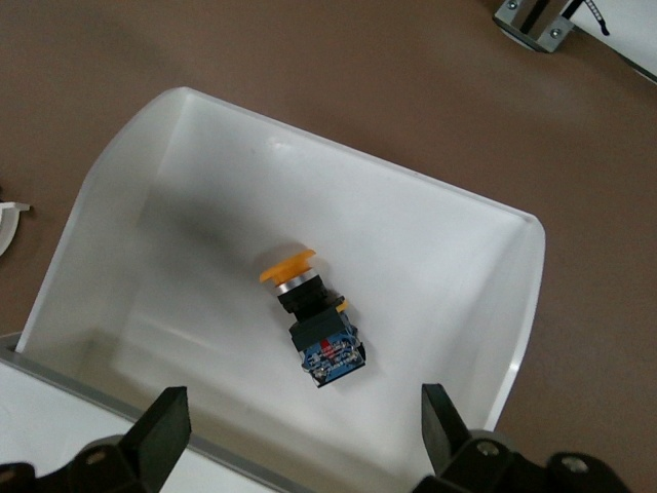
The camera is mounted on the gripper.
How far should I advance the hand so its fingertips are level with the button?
7.7 cm
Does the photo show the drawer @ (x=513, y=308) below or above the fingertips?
above
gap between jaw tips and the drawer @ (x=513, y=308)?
13.1 cm
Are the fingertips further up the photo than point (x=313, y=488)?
yes
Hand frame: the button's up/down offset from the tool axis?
up 1.2 cm
